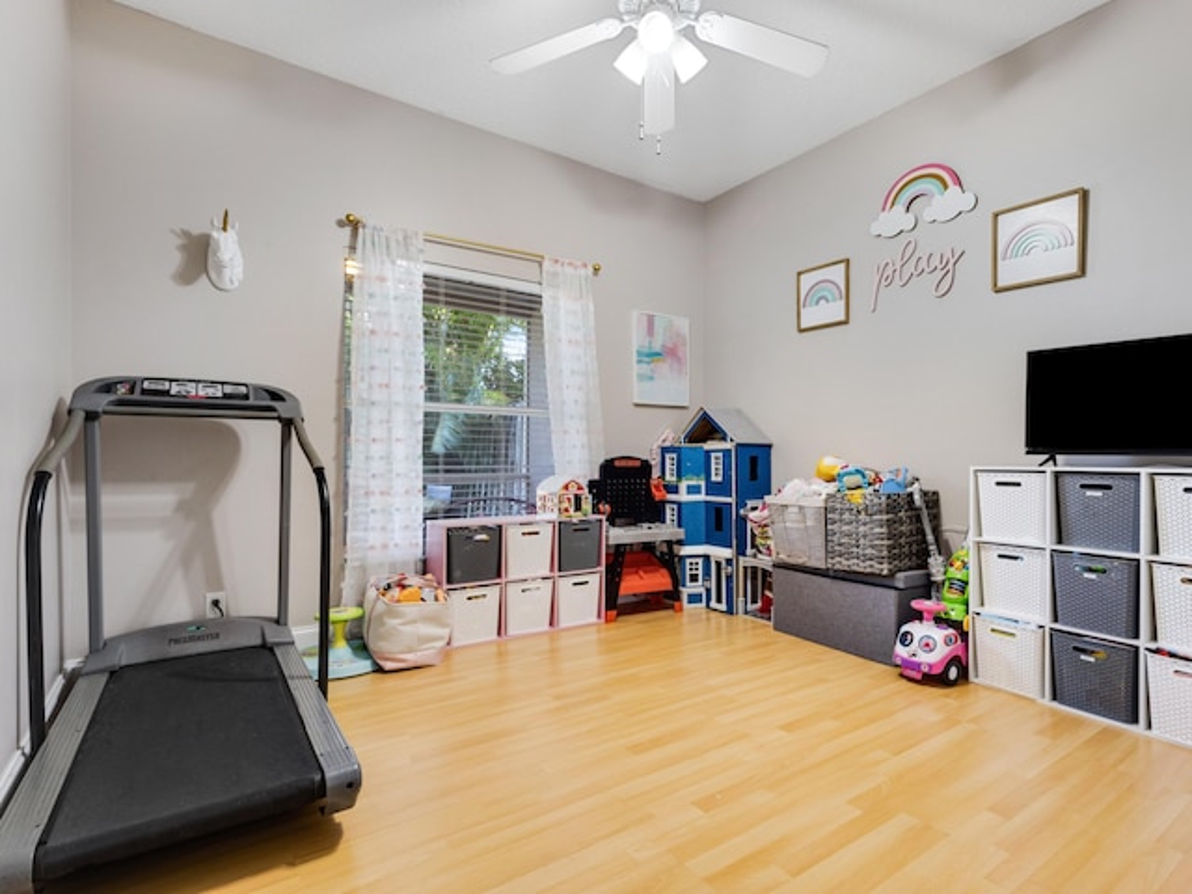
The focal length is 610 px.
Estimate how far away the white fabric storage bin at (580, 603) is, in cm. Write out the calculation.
Edges: (578, 574), (578, 626)
Physical span ~ 30.0 cm
Span in pixels = 626 - 574 = 52 px
Distance = focal length * physical span / span in pixels = 610 * 30.0 / 52 = 351.9 cm
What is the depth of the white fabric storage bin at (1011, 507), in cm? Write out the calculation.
Edges: (1010, 471), (1010, 542)
Physical span ~ 29.5 cm
Span in pixels = 542 - 471 = 71 px
Distance = focal length * physical span / span in pixels = 610 * 29.5 / 71 = 253.5 cm
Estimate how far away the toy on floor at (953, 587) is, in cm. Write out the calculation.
Edges: (961, 544), (958, 622)
Physical span ~ 35.0 cm
Span in pixels = sqrt((961 - 958)**2 + (622 - 544)**2) = 78 px
Distance = focal length * physical span / span in pixels = 610 * 35.0 / 78 = 273.7 cm
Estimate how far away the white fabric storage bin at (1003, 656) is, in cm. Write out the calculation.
Edges: (972, 615), (1043, 697)
Physical span ~ 44.2 cm
Span in pixels = sqrt((1043 - 972)**2 + (697 - 615)**2) = 108 px
Distance = focal length * physical span / span in pixels = 610 * 44.2 / 108 = 249.6 cm
